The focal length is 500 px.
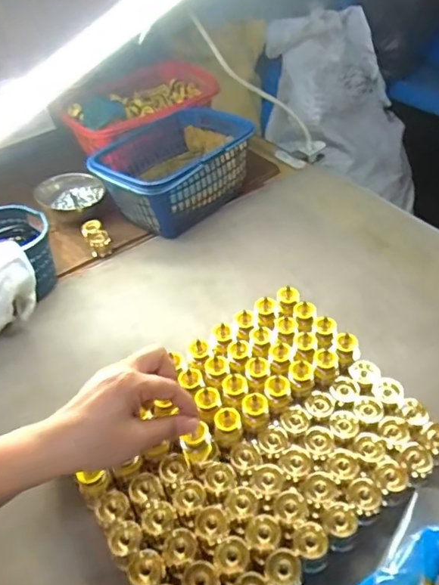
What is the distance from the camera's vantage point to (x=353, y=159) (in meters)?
1.175

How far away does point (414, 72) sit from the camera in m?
1.188

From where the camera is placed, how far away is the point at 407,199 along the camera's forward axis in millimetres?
1272

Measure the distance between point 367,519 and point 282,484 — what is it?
0.259 feet

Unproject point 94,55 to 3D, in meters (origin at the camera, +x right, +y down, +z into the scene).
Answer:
(-0.165, -0.316, 0.663)

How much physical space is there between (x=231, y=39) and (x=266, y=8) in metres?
0.149

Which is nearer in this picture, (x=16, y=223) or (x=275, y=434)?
(x=275, y=434)

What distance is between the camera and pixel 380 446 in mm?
482

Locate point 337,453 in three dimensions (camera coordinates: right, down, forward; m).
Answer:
(0.114, 0.155, 0.480)

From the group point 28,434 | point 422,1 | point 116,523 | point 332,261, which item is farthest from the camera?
point 422,1

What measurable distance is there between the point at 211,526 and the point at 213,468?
2.05 inches

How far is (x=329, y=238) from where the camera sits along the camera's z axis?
0.728 m

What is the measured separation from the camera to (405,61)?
1.188 meters

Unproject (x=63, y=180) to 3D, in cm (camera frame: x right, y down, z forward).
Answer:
(-26.1, -18.8, 84.1)

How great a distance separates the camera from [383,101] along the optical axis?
1240 millimetres

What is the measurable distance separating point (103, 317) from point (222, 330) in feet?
0.598

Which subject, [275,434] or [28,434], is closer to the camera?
[28,434]

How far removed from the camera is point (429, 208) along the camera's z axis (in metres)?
1.663

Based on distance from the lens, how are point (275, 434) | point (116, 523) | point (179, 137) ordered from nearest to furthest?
point (116, 523) < point (275, 434) < point (179, 137)

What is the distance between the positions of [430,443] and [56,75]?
0.632 m

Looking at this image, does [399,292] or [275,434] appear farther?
[399,292]

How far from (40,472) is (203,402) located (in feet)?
0.603

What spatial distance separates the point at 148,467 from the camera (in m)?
0.493
